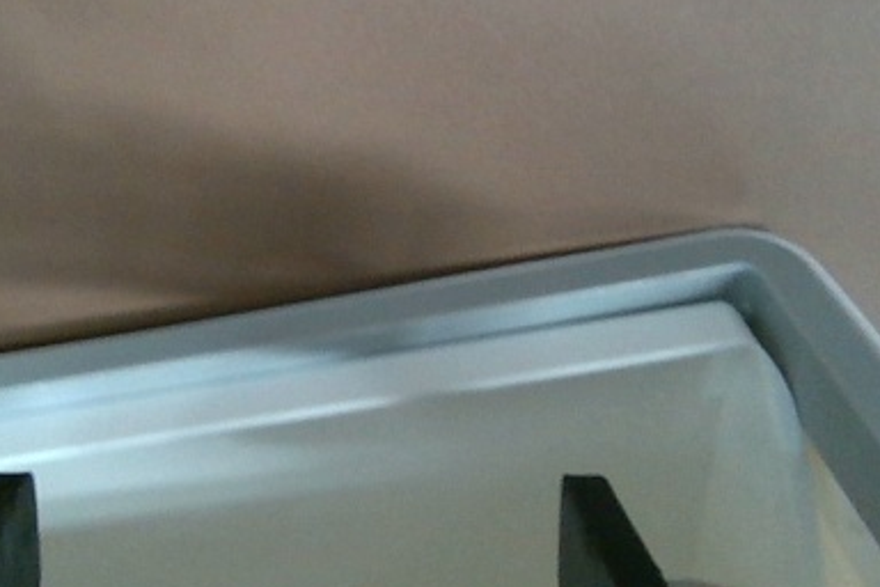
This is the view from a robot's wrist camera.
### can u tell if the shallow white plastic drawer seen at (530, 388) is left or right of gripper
right

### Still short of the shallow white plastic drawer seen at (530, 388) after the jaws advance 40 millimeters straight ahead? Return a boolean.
False

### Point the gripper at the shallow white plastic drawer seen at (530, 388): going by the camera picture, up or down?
up

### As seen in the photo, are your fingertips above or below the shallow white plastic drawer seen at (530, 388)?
Below

